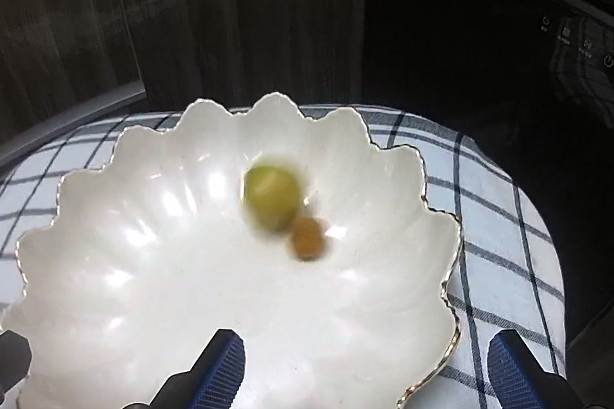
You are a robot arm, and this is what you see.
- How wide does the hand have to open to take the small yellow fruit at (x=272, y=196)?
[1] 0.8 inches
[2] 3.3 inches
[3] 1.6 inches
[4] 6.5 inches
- 3
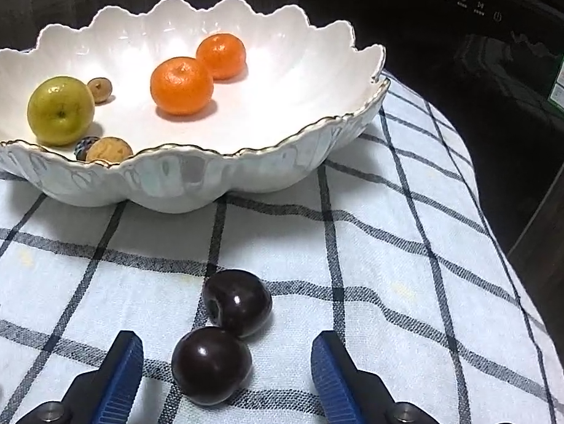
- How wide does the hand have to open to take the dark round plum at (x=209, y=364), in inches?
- 1.0 inches
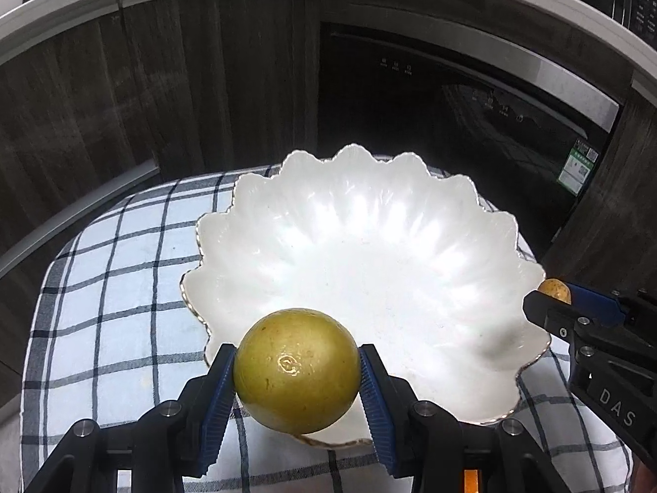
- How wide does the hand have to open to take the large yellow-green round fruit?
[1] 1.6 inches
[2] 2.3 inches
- 1
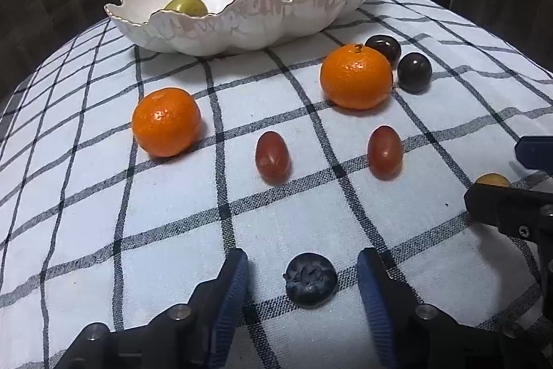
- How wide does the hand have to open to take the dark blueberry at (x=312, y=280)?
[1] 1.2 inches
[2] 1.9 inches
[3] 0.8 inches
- 3
